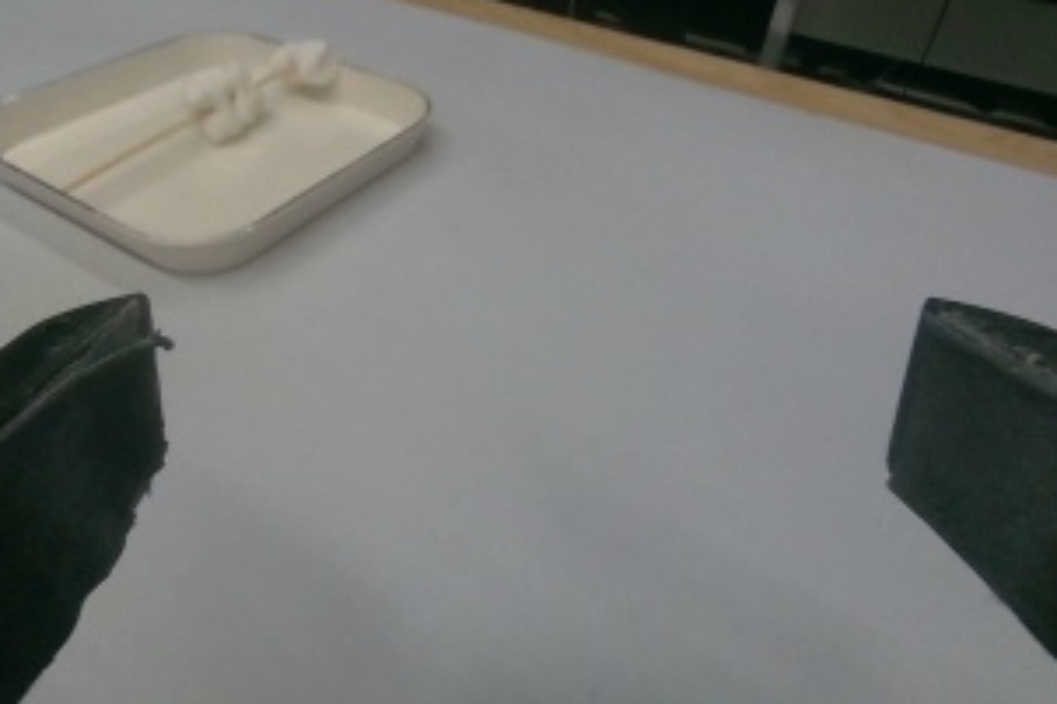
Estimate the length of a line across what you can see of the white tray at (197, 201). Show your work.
Actual size ≈ 15.6 cm
Opposite edges: (49, 206), (400, 85)
Size in the image = √((400 - 49)² + (206 - 85)²) = 371 px
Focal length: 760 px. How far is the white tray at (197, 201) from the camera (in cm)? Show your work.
Distance from the camera = focal length · actual size / size in the image = 760 · 15.6 / 371 = 32.0 cm
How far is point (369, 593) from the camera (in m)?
0.176
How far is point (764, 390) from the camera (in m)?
0.231
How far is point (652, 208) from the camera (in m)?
0.309
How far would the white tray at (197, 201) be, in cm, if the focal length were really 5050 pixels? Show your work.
Distance from the camera = focal length · actual size / size in the image = 5050 · 15.6 / 371 = 212.3 cm
